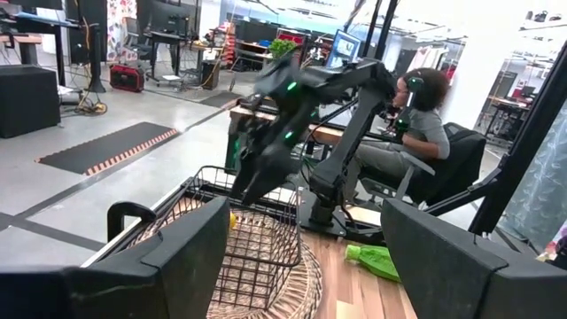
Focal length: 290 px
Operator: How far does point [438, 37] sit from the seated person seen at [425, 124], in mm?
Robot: It comes to 3744 mm.
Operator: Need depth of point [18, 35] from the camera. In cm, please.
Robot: 275.0 cm, roughly.
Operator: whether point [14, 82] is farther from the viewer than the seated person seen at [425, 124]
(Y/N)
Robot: Y.
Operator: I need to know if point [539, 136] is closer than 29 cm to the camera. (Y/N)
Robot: N.
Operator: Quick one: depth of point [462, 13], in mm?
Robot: Maybe 4214 mm.
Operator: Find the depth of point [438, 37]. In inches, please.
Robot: Point [438, 37] sits about 175.1 in away.
